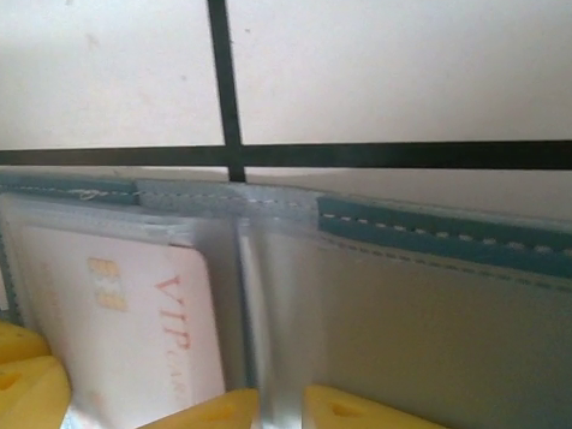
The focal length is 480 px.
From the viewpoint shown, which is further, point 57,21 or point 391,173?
point 57,21

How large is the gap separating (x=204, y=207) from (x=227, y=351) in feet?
0.09

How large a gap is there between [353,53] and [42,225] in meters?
0.08

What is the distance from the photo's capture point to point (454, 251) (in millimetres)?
70

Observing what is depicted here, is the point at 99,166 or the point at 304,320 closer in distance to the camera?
the point at 304,320

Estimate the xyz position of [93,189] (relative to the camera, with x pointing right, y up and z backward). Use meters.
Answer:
(-0.044, 0.006, -0.106)

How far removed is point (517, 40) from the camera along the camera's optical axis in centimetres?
6.1

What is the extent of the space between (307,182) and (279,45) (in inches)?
0.88

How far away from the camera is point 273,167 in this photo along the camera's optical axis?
0.08m

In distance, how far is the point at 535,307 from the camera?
6.6 cm

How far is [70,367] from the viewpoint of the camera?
4.53 inches

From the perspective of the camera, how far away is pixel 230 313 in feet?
0.29

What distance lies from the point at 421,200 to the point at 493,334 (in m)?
0.02

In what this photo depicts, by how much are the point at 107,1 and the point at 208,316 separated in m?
0.06

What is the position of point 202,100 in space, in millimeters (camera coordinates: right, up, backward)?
(-15, 21, -87)

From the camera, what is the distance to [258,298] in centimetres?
8.7

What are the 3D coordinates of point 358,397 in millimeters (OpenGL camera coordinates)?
(13, -32, -82)

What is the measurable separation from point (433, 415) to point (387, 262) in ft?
0.09

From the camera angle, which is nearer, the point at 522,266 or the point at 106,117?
the point at 522,266

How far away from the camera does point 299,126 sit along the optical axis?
0.08m

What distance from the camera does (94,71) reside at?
9.7cm
